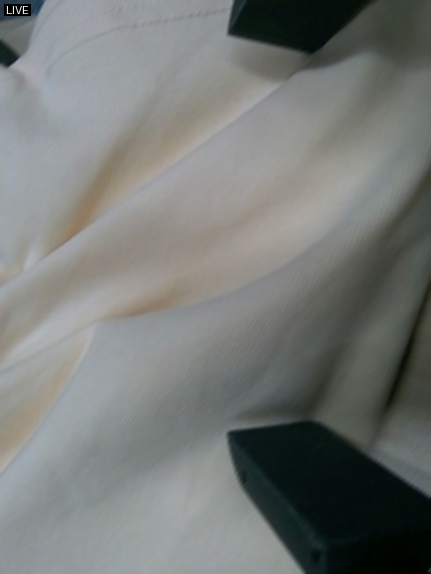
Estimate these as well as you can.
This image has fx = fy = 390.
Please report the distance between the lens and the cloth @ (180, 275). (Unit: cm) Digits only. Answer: 9.2
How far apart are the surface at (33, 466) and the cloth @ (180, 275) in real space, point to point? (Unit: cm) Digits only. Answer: 5.7
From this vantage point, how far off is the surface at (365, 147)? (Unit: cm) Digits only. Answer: 8.2
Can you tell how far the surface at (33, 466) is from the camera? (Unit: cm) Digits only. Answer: 9.3
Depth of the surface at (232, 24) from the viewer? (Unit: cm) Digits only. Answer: 7.6
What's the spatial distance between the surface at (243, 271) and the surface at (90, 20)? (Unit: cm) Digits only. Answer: 7.5
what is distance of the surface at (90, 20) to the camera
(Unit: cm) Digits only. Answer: 9.6
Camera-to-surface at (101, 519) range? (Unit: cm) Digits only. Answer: 9.5
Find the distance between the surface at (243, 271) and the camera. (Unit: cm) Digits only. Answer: 9.0
